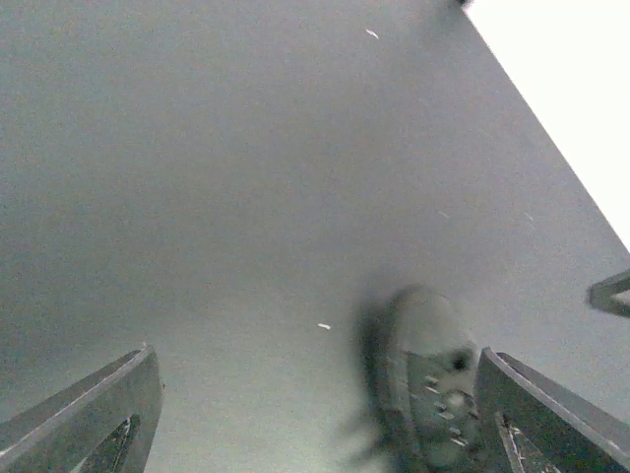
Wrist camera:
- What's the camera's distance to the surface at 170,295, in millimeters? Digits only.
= 234
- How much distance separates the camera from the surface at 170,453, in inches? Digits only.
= 7.9
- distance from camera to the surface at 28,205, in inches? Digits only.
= 8.5
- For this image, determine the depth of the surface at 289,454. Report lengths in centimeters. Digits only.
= 22.9
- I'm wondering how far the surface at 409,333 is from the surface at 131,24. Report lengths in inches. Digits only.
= 12.5
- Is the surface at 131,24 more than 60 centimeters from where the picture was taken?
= No.
